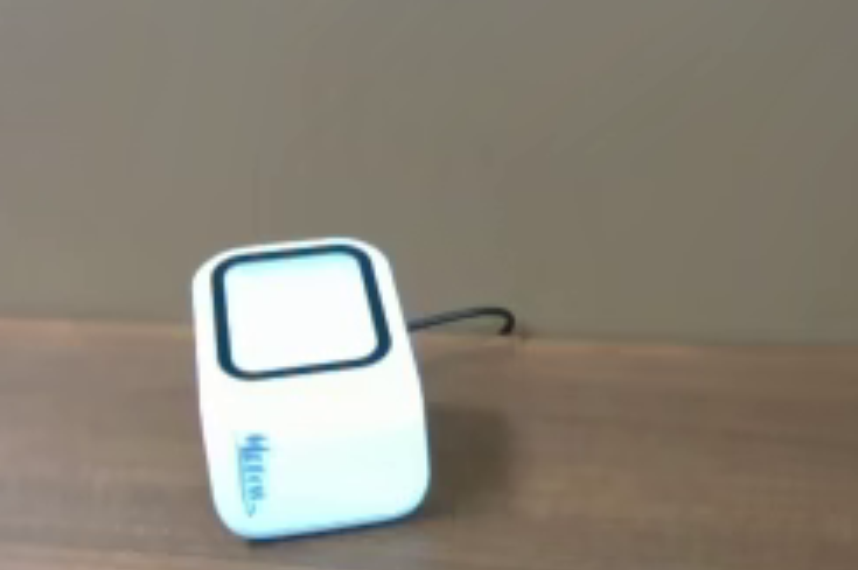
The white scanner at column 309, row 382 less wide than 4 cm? No
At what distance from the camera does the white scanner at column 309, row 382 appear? 18 in
